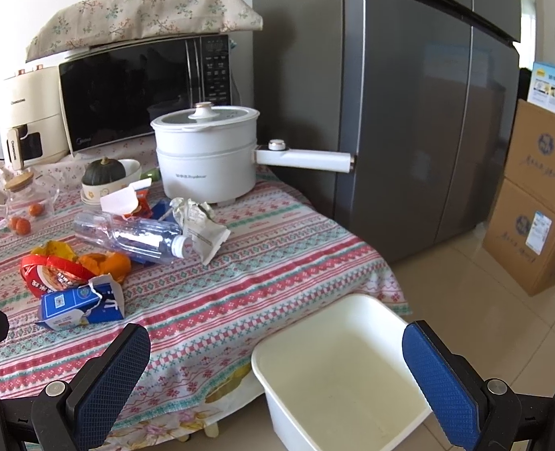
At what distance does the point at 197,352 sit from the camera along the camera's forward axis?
1.043ft

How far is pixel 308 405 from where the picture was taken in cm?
50.9

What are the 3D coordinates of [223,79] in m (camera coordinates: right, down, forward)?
(-0.141, -0.384, 0.715)

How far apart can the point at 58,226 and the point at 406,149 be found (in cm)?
85.2

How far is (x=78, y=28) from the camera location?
463 millimetres

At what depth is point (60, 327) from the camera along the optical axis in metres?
0.311

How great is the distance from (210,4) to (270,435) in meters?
0.971

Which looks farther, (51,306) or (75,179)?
(75,179)

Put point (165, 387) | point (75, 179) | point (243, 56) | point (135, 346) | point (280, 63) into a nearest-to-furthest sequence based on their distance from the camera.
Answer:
point (135, 346) → point (165, 387) → point (75, 179) → point (280, 63) → point (243, 56)

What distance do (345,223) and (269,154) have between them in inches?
10.11

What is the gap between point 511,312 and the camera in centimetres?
70.7

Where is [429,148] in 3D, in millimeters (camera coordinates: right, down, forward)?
(404, -207, 707)

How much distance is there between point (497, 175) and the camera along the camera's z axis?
98.9 cm

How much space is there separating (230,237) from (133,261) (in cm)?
17.4

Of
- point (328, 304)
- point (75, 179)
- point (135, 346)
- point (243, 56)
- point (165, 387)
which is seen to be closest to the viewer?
point (135, 346)

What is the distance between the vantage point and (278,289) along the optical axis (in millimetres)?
406

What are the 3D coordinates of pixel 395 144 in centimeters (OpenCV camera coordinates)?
(27.4, -19.1, 64.4)

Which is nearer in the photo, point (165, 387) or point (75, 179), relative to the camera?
point (165, 387)

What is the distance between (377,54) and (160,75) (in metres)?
0.511

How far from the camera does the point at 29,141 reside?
1.987 feet

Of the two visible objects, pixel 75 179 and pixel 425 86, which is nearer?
pixel 425 86

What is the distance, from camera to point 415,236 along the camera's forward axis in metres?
0.862

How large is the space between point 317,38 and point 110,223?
23.69 inches
